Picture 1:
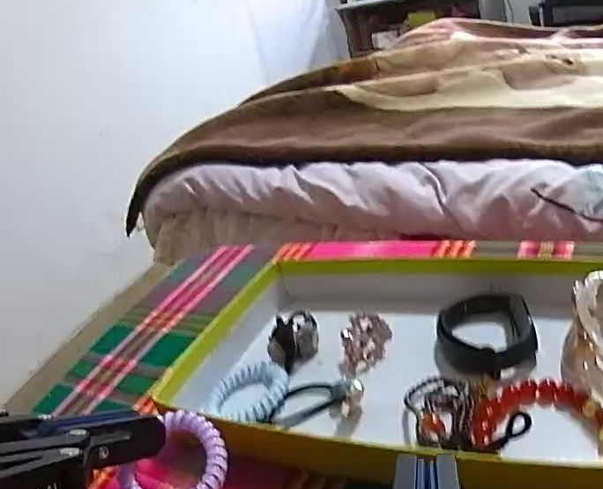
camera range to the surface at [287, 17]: 228.3cm
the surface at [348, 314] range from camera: 36.5cm
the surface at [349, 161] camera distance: 80.9cm
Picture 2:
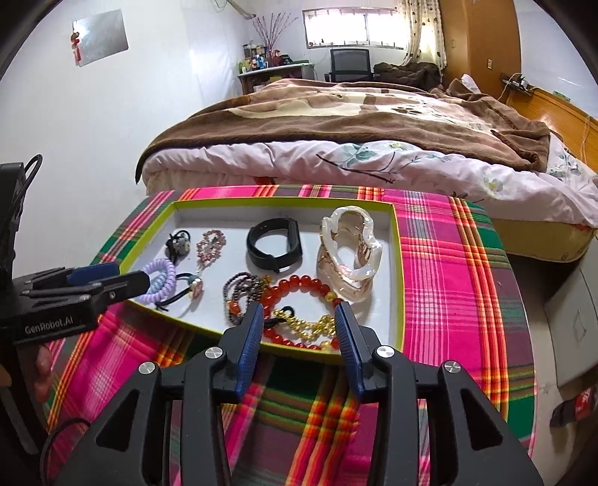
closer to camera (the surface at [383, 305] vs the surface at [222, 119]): the surface at [383, 305]
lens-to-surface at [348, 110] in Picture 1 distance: 98.3cm
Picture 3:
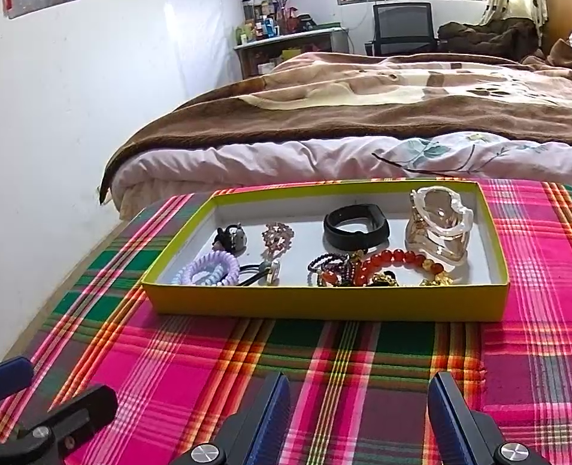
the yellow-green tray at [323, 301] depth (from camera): 24.2cm
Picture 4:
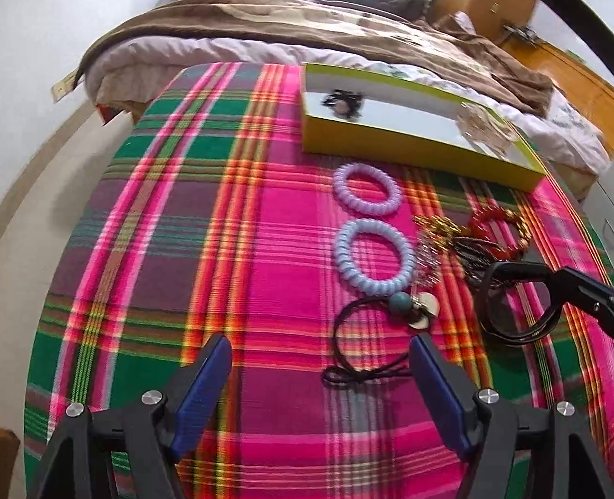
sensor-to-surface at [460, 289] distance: 17.5cm
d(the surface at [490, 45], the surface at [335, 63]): 146.2cm
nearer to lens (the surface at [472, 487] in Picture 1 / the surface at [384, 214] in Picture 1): the surface at [472, 487] in Picture 1
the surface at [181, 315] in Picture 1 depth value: 44.6cm
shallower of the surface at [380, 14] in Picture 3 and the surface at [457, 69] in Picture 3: the surface at [457, 69] in Picture 3
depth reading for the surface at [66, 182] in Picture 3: 136.9cm
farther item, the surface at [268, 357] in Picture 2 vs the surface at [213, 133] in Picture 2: the surface at [213, 133] in Picture 2
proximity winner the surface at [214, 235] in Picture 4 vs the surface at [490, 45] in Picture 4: the surface at [214, 235] in Picture 4
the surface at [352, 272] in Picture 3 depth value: 27.3cm
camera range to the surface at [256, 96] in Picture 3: 101.5cm
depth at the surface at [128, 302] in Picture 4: 13.9cm
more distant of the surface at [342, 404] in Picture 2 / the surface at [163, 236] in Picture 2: the surface at [163, 236] in Picture 2
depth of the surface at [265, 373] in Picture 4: 13.0cm
